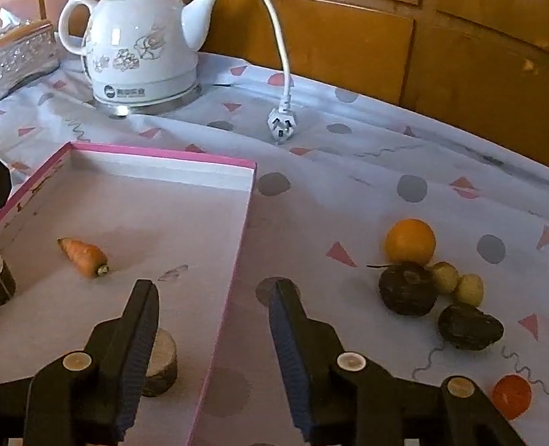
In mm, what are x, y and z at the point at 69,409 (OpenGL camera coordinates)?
(-38, -38, -59)

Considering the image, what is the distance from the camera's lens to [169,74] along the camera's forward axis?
419mm

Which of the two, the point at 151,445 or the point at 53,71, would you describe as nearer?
the point at 151,445

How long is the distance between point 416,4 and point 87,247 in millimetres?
441

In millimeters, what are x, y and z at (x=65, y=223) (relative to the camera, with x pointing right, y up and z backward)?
(-167, -3, -271)

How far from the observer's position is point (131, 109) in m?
0.43

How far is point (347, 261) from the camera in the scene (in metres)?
0.28

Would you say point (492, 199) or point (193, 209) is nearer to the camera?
point (193, 209)

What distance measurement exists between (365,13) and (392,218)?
0.27m

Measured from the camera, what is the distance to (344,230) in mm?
308

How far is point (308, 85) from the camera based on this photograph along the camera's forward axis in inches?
18.29

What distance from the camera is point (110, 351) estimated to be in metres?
0.08

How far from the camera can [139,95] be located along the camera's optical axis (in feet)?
1.38

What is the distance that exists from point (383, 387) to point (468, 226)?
0.30 m

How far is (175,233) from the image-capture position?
10.97 inches

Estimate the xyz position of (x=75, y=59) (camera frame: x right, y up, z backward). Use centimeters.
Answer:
(-35.3, 29.3, -56.5)

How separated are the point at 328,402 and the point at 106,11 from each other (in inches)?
18.06

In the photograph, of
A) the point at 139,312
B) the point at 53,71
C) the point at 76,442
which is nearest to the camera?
the point at 76,442

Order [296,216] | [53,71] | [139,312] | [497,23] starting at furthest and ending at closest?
1. [53,71]
2. [497,23]
3. [296,216]
4. [139,312]

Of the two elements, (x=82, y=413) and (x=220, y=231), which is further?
(x=220, y=231)

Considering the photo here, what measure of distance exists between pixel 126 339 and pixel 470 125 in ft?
1.60

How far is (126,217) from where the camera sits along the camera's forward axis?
28.5 centimetres

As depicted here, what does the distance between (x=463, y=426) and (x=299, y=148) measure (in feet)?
1.13
